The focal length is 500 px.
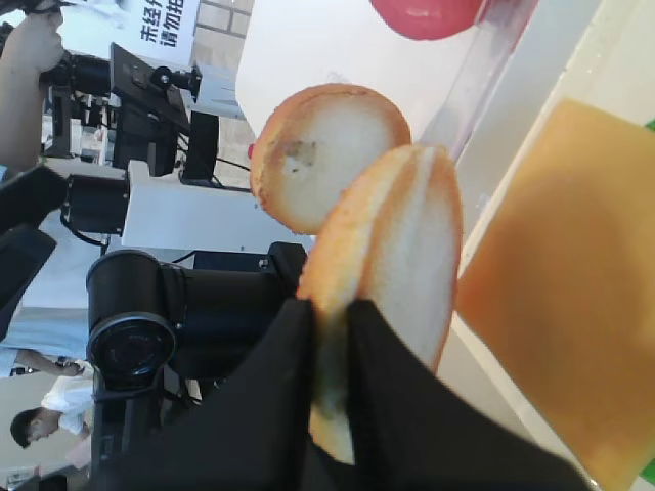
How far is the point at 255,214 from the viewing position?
3.209 feet

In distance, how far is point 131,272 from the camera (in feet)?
1.355

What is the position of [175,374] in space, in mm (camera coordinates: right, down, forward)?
(-135, 127, 437)

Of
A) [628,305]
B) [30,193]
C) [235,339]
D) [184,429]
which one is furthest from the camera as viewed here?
[235,339]

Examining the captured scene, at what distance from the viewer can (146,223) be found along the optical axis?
0.893m

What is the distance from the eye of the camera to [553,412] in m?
0.152

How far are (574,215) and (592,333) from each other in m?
0.036

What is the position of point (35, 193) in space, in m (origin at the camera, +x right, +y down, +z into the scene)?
(-0.204, -0.025, 0.348)

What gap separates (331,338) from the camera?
0.112 metres

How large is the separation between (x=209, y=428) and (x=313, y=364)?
4.8 centimetres

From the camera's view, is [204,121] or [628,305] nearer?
[628,305]

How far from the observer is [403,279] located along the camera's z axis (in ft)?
0.431

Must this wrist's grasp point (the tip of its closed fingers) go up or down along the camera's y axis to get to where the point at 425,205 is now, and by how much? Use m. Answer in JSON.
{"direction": "up", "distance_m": 0.032}

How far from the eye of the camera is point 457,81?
0.938 ft

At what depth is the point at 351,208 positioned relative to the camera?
122mm

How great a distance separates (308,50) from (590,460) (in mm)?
412

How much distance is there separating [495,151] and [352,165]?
0.264ft

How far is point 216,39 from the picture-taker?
265.0 cm

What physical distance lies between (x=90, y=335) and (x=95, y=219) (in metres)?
0.575

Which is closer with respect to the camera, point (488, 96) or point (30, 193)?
point (488, 96)

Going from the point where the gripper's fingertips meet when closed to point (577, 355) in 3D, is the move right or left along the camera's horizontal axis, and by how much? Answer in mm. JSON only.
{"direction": "right", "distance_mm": 73}

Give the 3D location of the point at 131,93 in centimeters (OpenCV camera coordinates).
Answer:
(-40.2, -27.5, 101.6)

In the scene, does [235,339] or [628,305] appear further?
[235,339]

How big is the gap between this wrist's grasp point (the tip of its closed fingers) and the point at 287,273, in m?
0.333

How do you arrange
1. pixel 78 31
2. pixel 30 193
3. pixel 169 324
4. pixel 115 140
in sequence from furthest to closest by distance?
pixel 115 140 → pixel 78 31 → pixel 169 324 → pixel 30 193

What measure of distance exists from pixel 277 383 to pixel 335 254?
0.042 meters

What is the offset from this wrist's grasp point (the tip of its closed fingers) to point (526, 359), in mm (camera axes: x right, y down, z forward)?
(64, 17, 41)
